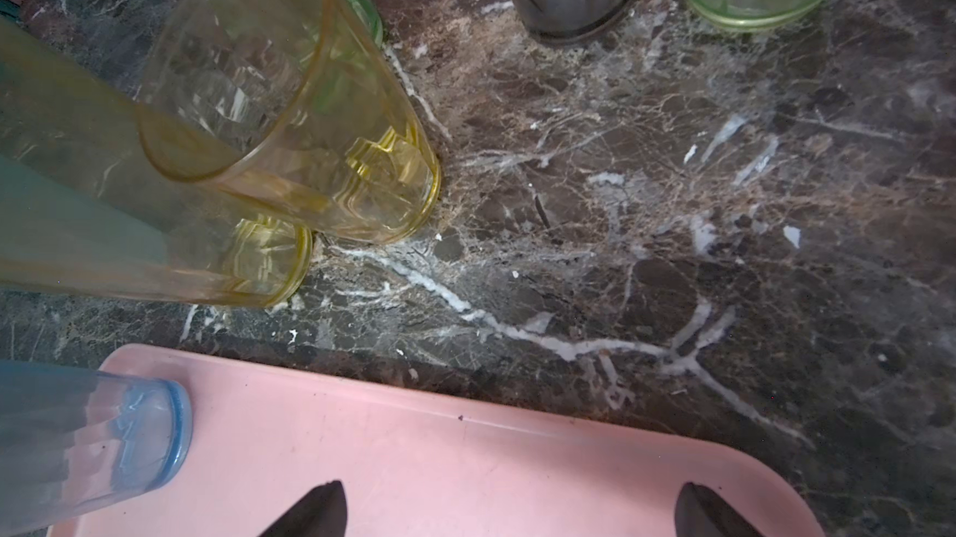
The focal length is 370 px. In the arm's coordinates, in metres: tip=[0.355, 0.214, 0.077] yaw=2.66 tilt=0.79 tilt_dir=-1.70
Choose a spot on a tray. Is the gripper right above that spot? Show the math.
Tray: at (510, 508)
Going straight down, the gripper lands at: (552, 468)
Offset right in the image ~ -0.018 m
Offset up in the image ~ -0.015 m
Image right, in the arm's axes = (cos(yaw), sin(yaw)) = (cos(2.66), sin(2.66)) = (-0.886, 0.463)
Image up, in the arm's axes = (-sin(yaw), cos(yaw)) = (-0.463, -0.886)
Move = offset right * image right + offset up * image up = -0.018 * (-0.886, 0.463) + (-0.015) * (-0.463, -0.886) = (0.023, 0.005) m
Target = tip + move = (0.355, 0.214) + (0.023, 0.005) = (0.378, 0.219) m
Distance to move = sqrt(0.023**2 + 0.005**2) = 0.024 m
Lined up (within 0.02 m)? 0.024 >= 0.02, so no
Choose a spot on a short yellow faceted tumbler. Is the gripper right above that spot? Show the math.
Short yellow faceted tumbler: at (269, 73)
Going straight down, the gripper lands at: (552, 468)
Offset right in the image ~ -0.101 m
Offset up in the image ~ 0.149 m
Image right, in the arm's axes = (cos(yaw), sin(yaw)) = (cos(2.66), sin(2.66)) = (-0.886, 0.463)
Image up, in the arm's axes = (-sin(yaw), cos(yaw)) = (-0.463, -0.886)
Move = offset right * image right + offset up * image up = -0.101 * (-0.886, 0.463) + 0.149 * (-0.463, -0.886) = (0.020, -0.179) m
Target = tip + move = (0.355, 0.214) + (0.020, -0.179) = (0.375, 0.035) m
Distance to move = sqrt(0.020**2 + (-0.179)**2) = 0.180 m
Lined up (within 0.02 m)? 0.180 >= 0.02, so no
